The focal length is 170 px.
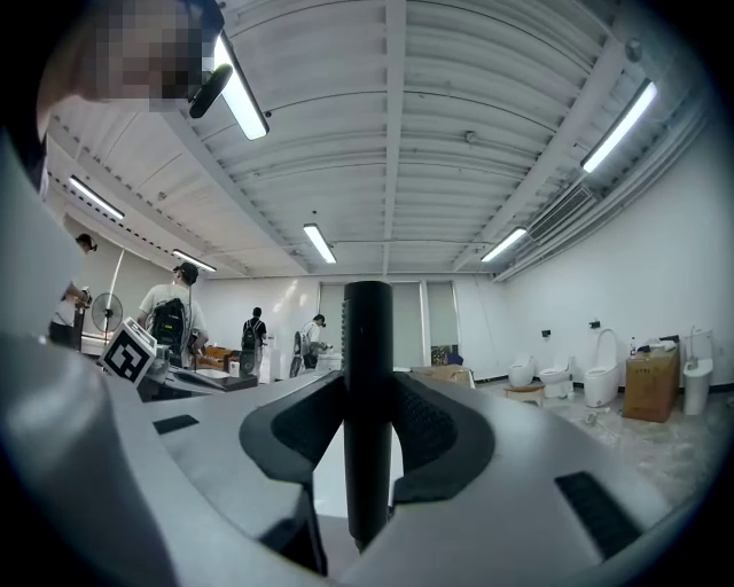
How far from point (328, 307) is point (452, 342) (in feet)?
10.481

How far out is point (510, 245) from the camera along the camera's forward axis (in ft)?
9.971

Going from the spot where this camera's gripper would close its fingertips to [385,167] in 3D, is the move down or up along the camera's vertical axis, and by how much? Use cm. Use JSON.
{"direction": "up", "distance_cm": 138.3}

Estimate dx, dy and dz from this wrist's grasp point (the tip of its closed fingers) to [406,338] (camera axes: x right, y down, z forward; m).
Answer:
(0.956, 1.192, 3.940)

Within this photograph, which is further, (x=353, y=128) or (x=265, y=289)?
(x=265, y=289)

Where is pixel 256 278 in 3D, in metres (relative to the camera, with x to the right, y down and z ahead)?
(-3.352, -0.281, 4.735)

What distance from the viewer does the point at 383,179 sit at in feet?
6.124

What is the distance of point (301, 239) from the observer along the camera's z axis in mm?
3159

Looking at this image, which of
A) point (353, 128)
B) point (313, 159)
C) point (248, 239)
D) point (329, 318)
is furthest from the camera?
point (329, 318)

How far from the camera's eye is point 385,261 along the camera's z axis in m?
3.714

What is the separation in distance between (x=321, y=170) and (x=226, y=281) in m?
5.265

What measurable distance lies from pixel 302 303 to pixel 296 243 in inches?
67.52

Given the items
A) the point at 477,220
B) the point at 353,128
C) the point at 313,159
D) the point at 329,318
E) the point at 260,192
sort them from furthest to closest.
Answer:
the point at 329,318, the point at 477,220, the point at 260,192, the point at 313,159, the point at 353,128

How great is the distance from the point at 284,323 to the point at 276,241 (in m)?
2.287

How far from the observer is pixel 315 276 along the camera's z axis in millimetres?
4597

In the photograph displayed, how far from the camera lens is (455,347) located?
3.799 metres

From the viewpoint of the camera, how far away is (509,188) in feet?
5.706

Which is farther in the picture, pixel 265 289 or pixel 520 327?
pixel 265 289

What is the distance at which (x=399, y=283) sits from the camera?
4.495 meters

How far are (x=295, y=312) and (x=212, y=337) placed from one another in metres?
3.069

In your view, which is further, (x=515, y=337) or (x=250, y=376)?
(x=515, y=337)

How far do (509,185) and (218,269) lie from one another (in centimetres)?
707.2

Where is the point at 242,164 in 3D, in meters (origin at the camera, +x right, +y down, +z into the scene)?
(-1.437, -1.418, 1.496)

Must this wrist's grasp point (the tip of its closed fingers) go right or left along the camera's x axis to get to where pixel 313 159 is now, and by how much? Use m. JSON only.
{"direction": "left", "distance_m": 0.571}

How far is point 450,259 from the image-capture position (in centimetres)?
393.6

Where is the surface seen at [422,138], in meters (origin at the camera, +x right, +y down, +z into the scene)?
(0.536, -1.446, 1.334)

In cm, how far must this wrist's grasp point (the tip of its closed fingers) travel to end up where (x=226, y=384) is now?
172.7
